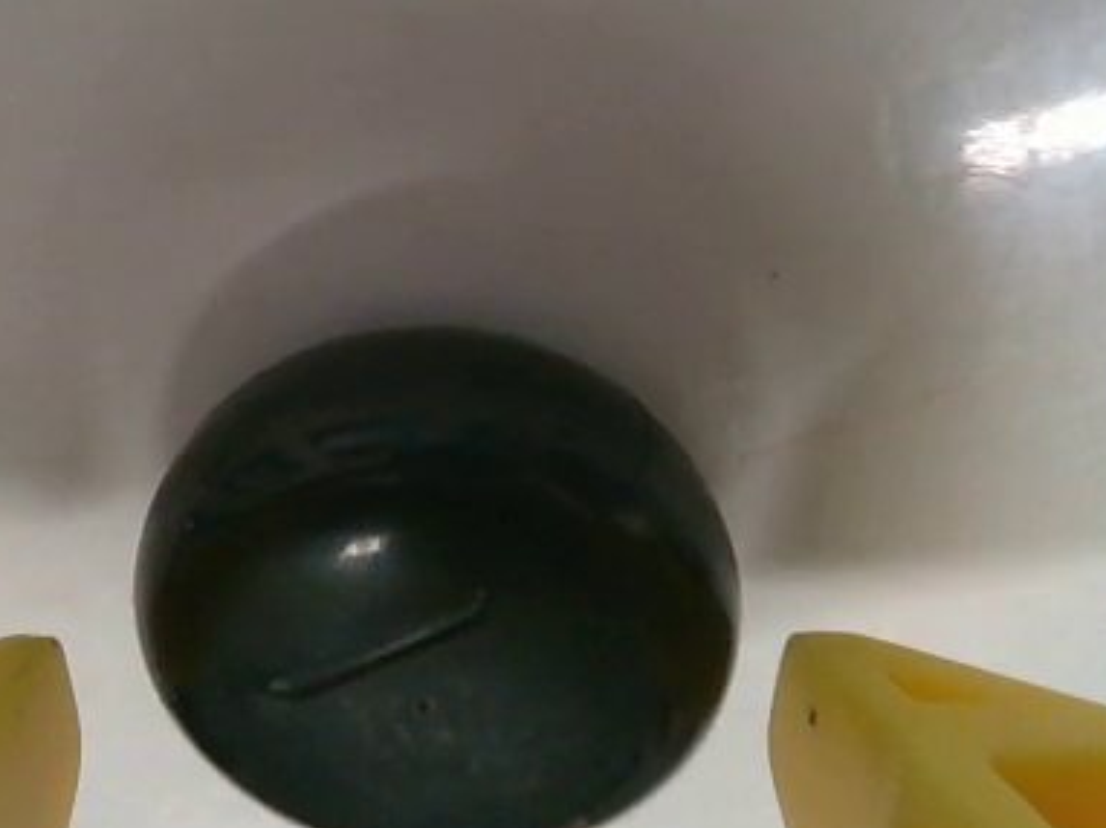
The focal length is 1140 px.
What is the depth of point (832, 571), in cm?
10.3
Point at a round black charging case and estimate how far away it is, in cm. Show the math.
Location: (432, 589)
Endpoints: (137, 592), (736, 592)
Span in pixels = 736 - 137 = 599 px
Actual span: about 4.8 cm
Distance from the camera = focal length * actual span / span in pixels = 1140 * 4.8 / 599 = 9.1 cm
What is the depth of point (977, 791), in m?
0.064
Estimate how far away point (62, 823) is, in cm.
9.1
